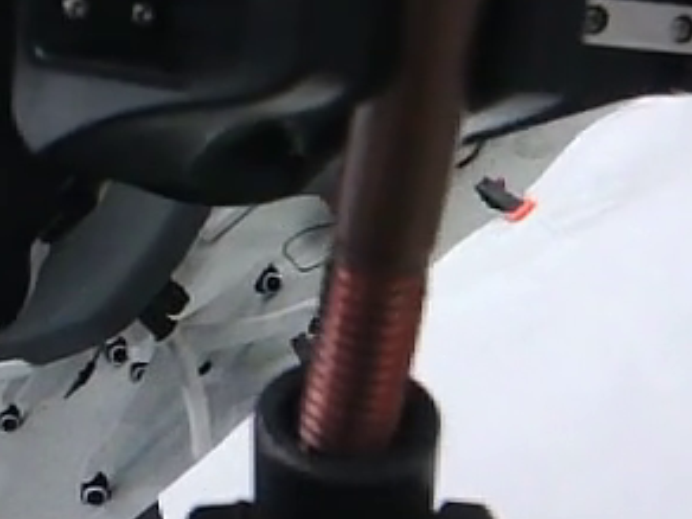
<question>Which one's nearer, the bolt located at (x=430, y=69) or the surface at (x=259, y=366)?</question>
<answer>Depth-wise, of the bolt located at (x=430, y=69) and the surface at (x=259, y=366), the nearer is the bolt located at (x=430, y=69).</answer>
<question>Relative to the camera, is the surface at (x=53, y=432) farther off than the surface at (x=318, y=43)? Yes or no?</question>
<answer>Yes.</answer>
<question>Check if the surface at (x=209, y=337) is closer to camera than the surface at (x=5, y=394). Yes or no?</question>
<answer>Yes.</answer>
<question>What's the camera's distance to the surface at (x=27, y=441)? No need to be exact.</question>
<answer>The depth of the surface at (x=27, y=441) is 312 centimetres.</answer>
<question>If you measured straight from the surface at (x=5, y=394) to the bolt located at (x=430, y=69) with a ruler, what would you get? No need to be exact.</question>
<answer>distance from the surface at (x=5, y=394) to the bolt located at (x=430, y=69) is roughly 356 centimetres</answer>
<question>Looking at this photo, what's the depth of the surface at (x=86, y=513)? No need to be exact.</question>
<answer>The camera's distance to the surface at (x=86, y=513) comes out to 262 centimetres.</answer>
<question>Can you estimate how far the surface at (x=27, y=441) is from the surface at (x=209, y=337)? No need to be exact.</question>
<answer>Between the surface at (x=209, y=337) and the surface at (x=27, y=441), the distance is 69 centimetres.</answer>
